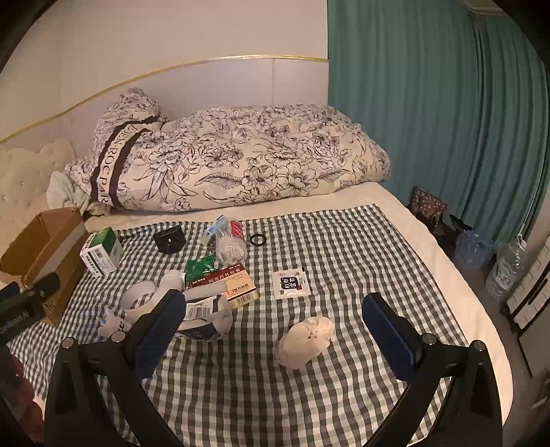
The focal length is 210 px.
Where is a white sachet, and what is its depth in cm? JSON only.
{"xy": [291, 284], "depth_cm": 37.7}
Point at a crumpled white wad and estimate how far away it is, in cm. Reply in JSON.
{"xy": [304, 340], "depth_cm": 25.5}
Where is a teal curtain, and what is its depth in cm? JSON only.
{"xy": [430, 113], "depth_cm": 114.1}
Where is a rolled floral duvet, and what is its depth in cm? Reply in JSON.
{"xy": [241, 162], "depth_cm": 59.9}
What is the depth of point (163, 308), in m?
0.08
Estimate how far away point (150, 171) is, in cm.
52.7
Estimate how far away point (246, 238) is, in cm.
50.3
